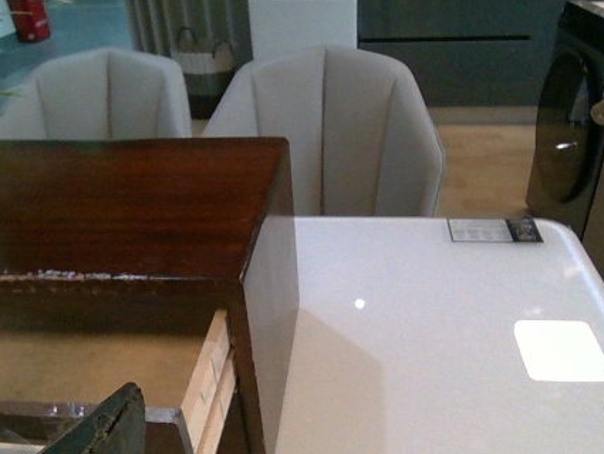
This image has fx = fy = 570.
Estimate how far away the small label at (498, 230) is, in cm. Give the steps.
True size ≈ 13.4 cm
Edge pixels: (449, 231), (538, 230)
Size in the image = √((538 - 449)² + (231 - 230)²) = 89 px
Distance = focal length × true size / size in the image = 570 × 13.4 / 89 = 85.8 cm
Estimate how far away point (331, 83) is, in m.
1.180
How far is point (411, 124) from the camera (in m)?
1.103
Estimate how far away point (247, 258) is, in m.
0.385
